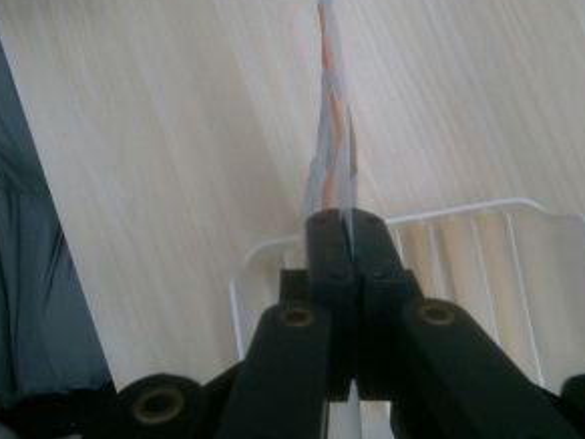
tray visible	yes
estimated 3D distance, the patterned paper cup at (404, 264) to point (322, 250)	no patterned paper cup in this image
